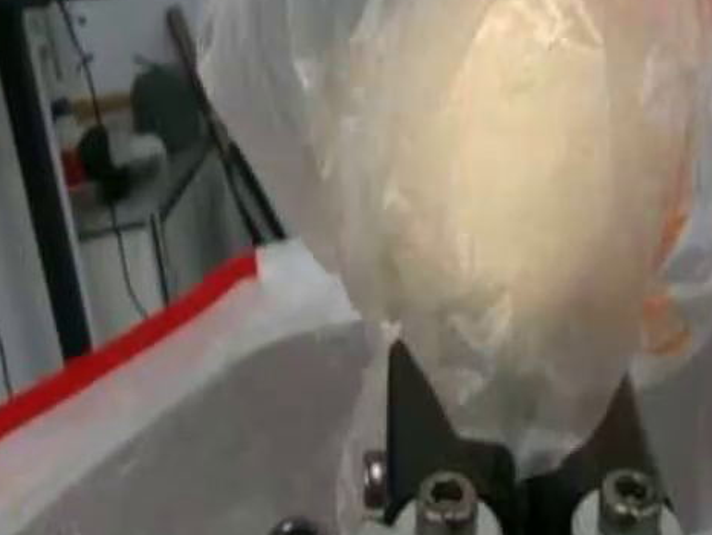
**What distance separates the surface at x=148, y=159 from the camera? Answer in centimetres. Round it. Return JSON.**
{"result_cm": 225}

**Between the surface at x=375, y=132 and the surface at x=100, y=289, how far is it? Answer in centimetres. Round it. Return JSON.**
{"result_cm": 179}

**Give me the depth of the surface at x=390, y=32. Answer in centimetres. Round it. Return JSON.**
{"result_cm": 12}

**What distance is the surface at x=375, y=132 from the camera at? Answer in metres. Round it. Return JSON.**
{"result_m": 0.12}

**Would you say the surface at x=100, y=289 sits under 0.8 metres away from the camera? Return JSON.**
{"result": false}

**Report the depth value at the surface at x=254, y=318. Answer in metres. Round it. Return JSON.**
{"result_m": 0.28}

